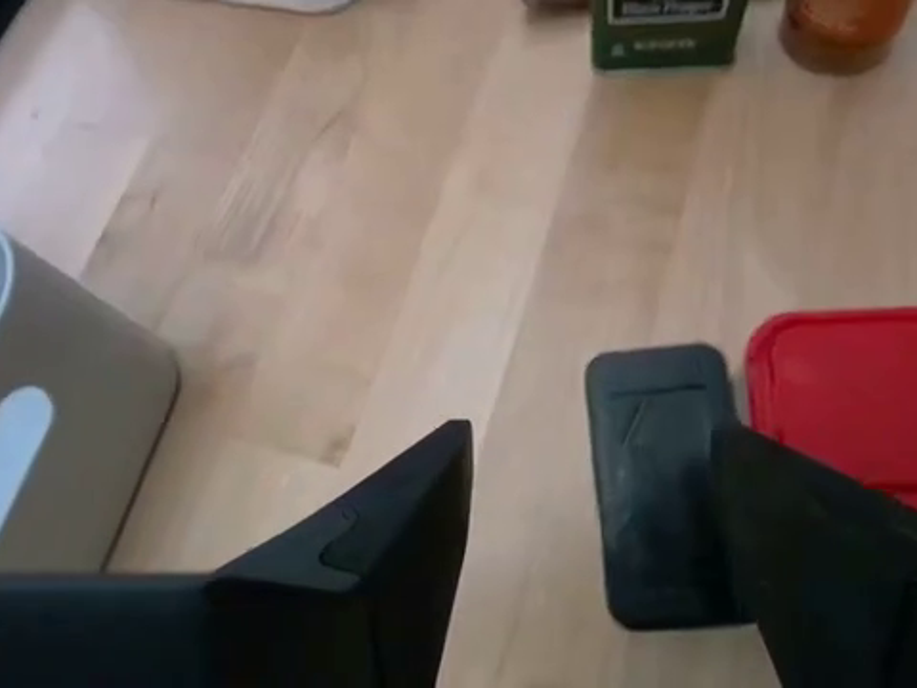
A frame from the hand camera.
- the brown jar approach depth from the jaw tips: 161 mm
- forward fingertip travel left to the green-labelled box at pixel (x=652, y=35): 170 mm
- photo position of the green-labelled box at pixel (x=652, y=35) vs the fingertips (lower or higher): Higher
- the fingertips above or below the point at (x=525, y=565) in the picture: Above
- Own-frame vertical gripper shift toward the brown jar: Up
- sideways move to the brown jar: Right: 105 mm
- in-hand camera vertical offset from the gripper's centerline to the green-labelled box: Up: 89 mm
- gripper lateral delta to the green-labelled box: Right: 36 mm
